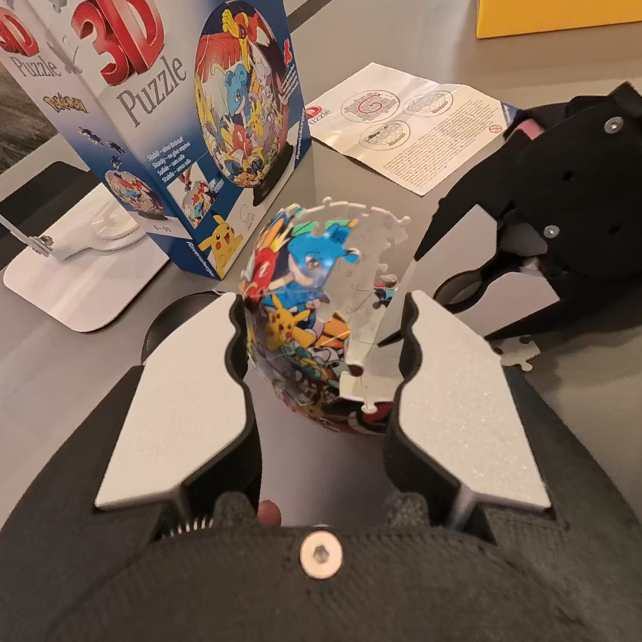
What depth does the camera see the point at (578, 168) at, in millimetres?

139 millimetres.

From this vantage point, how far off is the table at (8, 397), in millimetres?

267 millimetres.

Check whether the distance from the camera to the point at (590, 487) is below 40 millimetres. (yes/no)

No.

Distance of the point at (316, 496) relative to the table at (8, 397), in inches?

10.1 inches.

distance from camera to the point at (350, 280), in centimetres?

13.2 centimetres.

